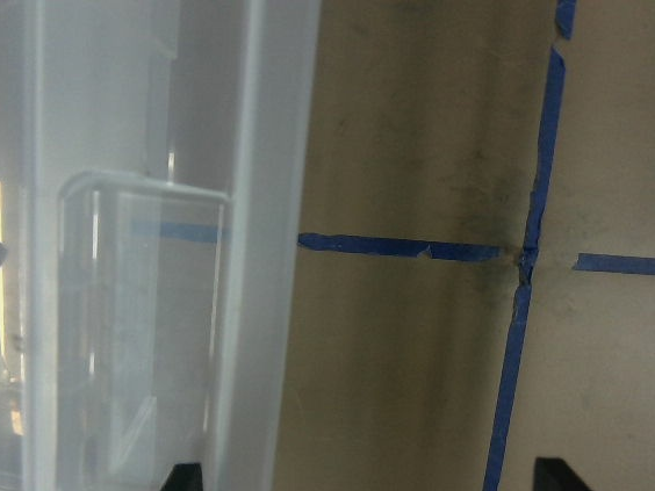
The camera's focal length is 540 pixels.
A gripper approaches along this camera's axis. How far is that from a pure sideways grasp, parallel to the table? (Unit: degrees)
81°
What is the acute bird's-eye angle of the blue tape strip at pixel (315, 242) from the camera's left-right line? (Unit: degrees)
4°
